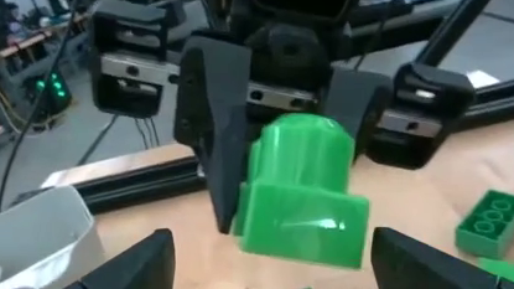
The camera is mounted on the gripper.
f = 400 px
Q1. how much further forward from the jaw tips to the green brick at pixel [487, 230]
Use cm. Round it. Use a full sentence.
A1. The approach depth from the fingertips to the green brick at pixel [487, 230] is about 18 cm.

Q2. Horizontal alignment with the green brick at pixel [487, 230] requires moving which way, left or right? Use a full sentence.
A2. To bring the tool in line with the green brick at pixel [487, 230], nudge it right.

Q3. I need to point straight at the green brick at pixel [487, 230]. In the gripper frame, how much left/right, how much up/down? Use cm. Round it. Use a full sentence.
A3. It's 19 cm right and 9 cm down in the gripper's frame.

